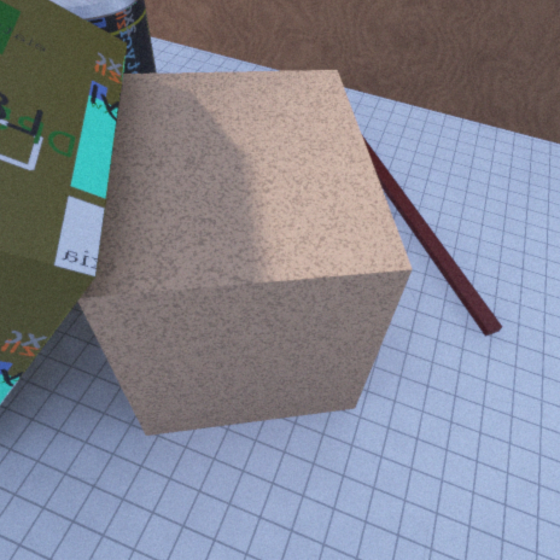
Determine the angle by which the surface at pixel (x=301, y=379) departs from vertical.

Around 0 deg.

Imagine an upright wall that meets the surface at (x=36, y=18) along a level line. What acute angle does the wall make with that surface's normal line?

Around 35 deg.

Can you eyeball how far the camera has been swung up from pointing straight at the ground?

Around 36 deg.

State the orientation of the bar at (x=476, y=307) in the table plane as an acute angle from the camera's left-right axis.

Around 70 deg.

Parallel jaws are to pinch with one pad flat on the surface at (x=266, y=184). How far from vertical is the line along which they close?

Around 0 deg.

